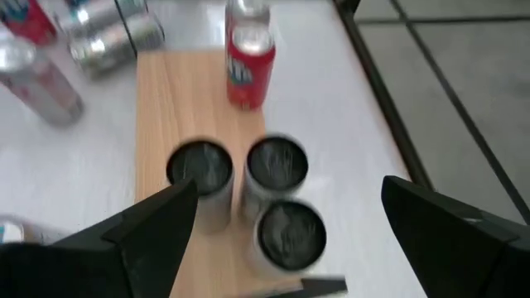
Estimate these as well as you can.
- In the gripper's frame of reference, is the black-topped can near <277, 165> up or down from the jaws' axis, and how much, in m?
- Down: 0.039 m.
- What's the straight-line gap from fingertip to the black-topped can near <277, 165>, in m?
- 0.122 m.
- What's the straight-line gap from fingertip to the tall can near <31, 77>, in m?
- 0.404 m.
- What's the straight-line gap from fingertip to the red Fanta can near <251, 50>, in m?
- 0.265 m.
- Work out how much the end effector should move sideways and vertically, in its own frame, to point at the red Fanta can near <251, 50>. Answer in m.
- Left: 0.028 m, then up: 0.053 m.
